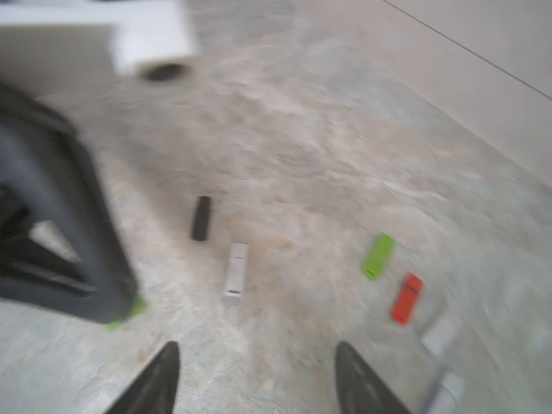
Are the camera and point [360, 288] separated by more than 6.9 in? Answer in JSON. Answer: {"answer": true}
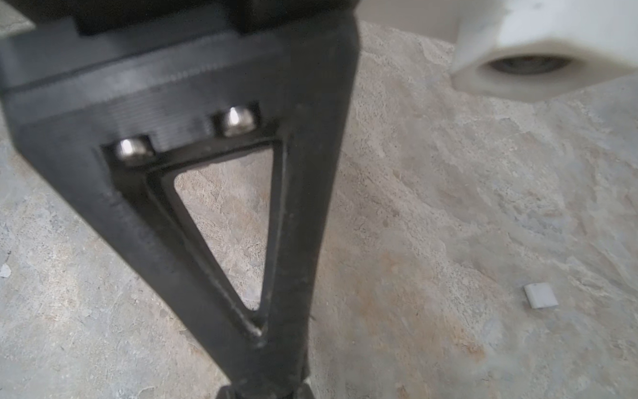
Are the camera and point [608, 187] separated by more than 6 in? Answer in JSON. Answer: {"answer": true}
